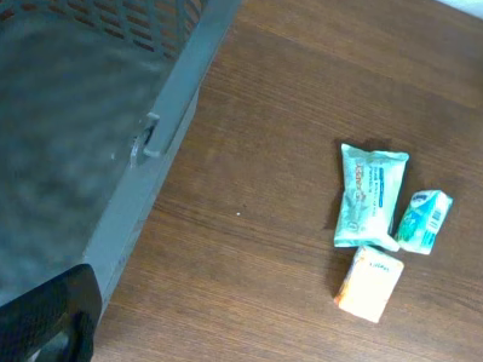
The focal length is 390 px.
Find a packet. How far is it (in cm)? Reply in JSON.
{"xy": [374, 168], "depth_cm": 49.1}
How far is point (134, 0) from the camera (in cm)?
38.7
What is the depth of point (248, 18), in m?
0.534
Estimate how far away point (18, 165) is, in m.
0.435
